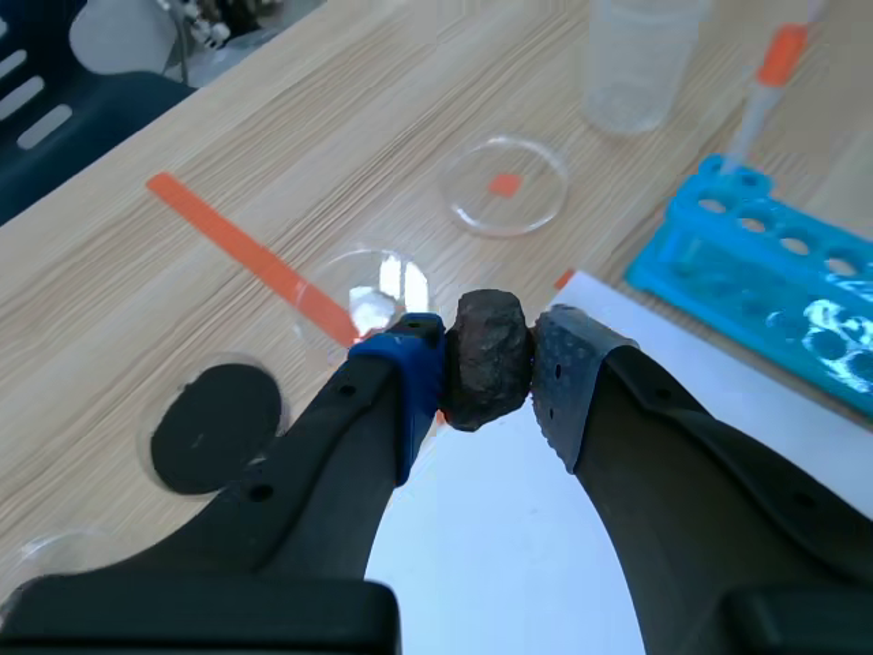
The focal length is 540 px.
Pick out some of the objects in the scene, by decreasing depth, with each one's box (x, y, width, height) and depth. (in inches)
dark blue plastic chair: [0, 0, 194, 225]; 38.7 in
orange tape strip: [488, 173, 34, 26]; 15.6 in
clear petri dish: [439, 135, 130, 102]; 15.6 in
orange tape strip: [146, 173, 211, 175]; 15.1 in
clear plastic cup: [582, 0, 130, 135]; 13.8 in
clear petri dish: [299, 248, 133, 125]; 13.8 in
black disc: [150, 364, 132, 131]; 12.7 in
blue tube rack: [626, 156, 247, 260]; 12.3 in
clear petri dish: [0, 529, 132, 97]; 11.6 in
white paper sheet: [368, 274, 505, 381]; 10.8 in
orange tape strip: [757, 25, 51, 62]; 8.5 in
plastic pipette: [722, 0, 105, 175]; 8.5 in

